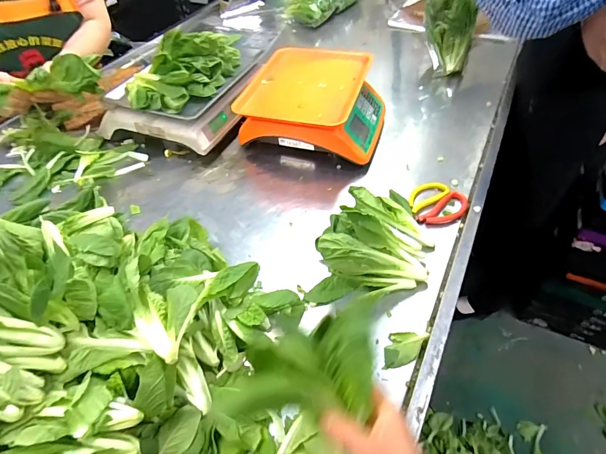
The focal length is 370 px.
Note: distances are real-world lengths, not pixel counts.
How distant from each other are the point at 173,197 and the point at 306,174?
28.6 centimetres

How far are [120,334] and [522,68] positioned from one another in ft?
3.176

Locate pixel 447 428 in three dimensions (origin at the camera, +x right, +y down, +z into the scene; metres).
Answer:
(0.357, 0.497, 0.903)

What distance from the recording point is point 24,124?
0.947m

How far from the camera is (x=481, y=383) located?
1.336 metres

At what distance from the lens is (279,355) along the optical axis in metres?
0.320

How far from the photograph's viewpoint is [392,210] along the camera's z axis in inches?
26.46

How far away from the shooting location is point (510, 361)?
4.498ft

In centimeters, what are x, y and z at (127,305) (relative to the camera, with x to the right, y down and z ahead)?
(-21.0, 9.5, 44.0)

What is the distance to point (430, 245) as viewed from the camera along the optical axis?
2.110 feet

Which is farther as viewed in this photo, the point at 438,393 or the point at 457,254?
the point at 438,393

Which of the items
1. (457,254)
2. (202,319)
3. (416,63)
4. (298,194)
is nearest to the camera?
(202,319)

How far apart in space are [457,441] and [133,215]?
2.969 feet

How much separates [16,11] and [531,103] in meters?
1.177

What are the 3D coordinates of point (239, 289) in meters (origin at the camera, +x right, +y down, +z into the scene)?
(-0.092, 0.091, 0.534)

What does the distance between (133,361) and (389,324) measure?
35.6 cm

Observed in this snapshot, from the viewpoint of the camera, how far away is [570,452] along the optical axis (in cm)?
114.2

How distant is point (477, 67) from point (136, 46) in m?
1.040

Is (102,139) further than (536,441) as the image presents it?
No

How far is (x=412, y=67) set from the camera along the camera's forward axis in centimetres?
155.4

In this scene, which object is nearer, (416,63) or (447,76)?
(447,76)

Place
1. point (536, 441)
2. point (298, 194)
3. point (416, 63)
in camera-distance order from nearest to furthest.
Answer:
1. point (298, 194)
2. point (536, 441)
3. point (416, 63)

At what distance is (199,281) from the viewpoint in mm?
524
